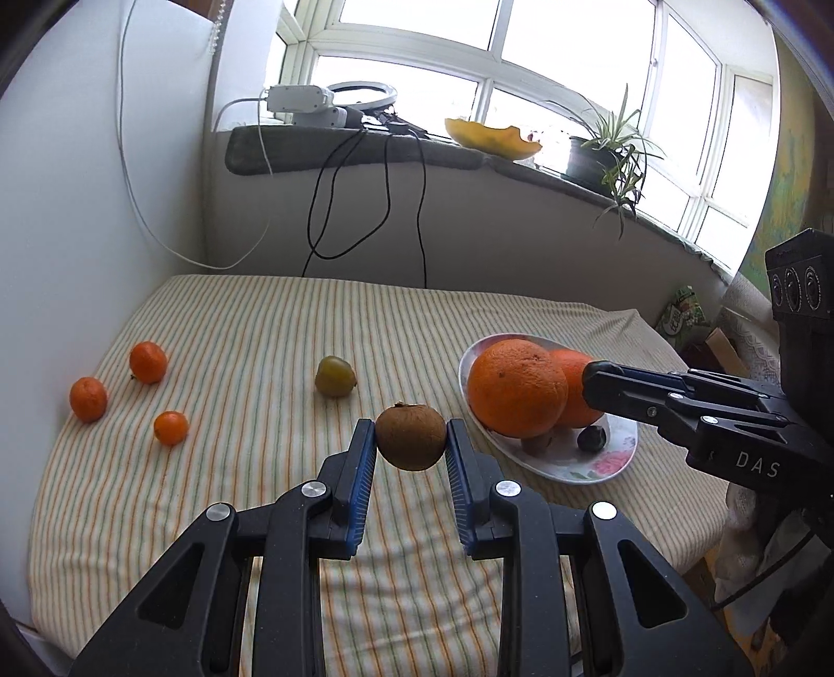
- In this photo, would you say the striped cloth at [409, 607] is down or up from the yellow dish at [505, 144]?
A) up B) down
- B
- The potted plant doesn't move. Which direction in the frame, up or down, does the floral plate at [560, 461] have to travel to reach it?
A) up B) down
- A
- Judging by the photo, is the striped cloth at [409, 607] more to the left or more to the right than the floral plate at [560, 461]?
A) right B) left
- B
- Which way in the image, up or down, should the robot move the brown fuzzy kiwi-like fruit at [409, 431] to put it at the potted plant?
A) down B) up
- B
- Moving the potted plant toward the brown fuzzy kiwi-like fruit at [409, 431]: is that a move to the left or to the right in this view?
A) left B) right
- A
